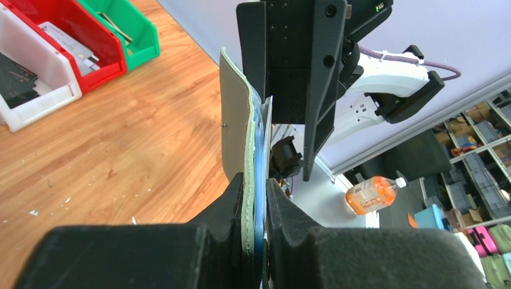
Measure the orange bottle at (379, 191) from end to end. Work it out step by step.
True span: about 20.7 cm
Opposite edges: (347, 204), (406, 181)
Span in pixels = sqrt((406 - 347)^2 + (204 - 181)^2) = 63 px
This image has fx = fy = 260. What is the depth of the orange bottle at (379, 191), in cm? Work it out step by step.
Distance from the camera = focal length * true span / span in pixels = 260 * 20.7 / 63 = 85.4 cm
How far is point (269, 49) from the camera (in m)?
0.20
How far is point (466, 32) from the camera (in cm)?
64.6
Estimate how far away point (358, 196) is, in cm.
90.8
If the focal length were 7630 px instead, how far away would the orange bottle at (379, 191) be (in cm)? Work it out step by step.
Distance from the camera = focal length * true span / span in pixels = 7630 * 20.7 / 63 = 2507.0 cm
